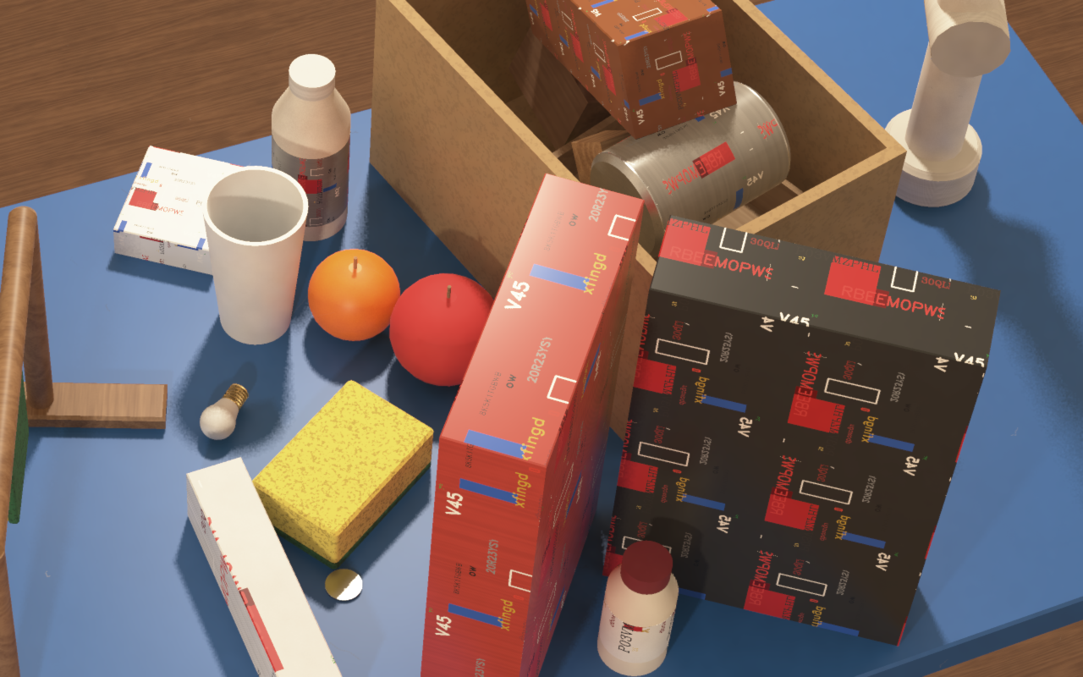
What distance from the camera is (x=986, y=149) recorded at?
2072 millimetres

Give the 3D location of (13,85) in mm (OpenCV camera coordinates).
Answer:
(-558, -267, 3055)

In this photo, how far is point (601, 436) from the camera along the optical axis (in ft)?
5.718

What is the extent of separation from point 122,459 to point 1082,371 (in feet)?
2.110

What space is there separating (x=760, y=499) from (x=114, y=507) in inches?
16.22

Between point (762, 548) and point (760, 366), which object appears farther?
point (762, 548)

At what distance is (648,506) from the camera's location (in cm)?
175.1

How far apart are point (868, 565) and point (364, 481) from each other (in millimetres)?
316

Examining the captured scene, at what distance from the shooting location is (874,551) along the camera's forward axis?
1.732 m

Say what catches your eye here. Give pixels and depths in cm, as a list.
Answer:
- cup [255,250]: 182.1 cm
- can [698,165]: 179.5 cm

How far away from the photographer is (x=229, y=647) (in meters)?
1.765

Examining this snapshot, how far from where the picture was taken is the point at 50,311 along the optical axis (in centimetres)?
191.6

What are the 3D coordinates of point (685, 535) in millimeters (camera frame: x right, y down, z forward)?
(88, 120, 1764)

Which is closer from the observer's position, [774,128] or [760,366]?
[760,366]

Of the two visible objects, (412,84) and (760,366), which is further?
(412,84)

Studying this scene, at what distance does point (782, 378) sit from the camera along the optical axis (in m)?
1.629

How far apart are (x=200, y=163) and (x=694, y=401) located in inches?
18.57

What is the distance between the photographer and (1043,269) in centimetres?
200.5
